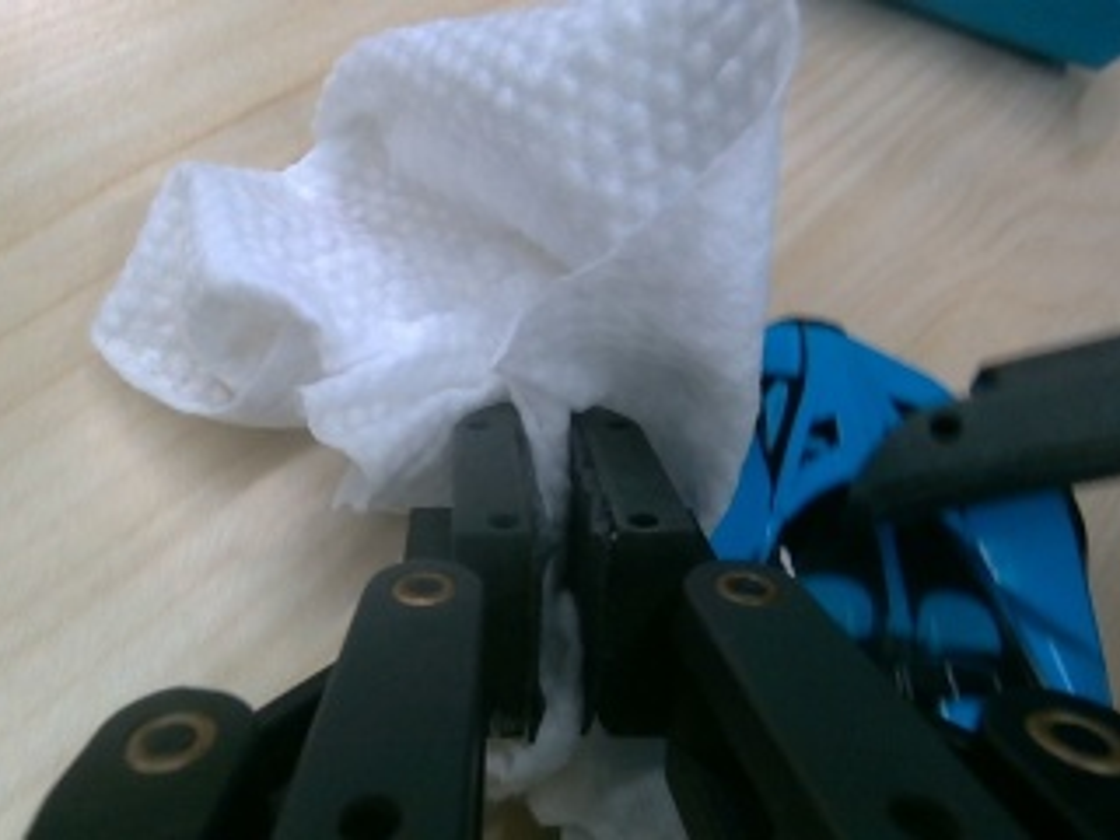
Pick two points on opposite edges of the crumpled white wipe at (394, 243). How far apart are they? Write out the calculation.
True size ≈ 7.8 cm
Edge pixels: (144, 229), (769, 265)
Apparent size = √((769 - 144)² + (265 - 229)²) = 626 px
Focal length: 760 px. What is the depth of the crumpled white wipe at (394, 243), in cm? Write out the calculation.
Depth = focal length · true size / apparent size = 760 · 7.8 / 626 = 9.5 cm
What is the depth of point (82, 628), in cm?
9.6
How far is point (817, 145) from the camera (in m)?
0.163
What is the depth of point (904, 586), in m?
0.100
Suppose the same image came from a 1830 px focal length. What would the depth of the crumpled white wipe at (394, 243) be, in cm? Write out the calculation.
Depth = focal length · true size / apparent size = 1830 · 7.8 / 626 = 22.8 cm
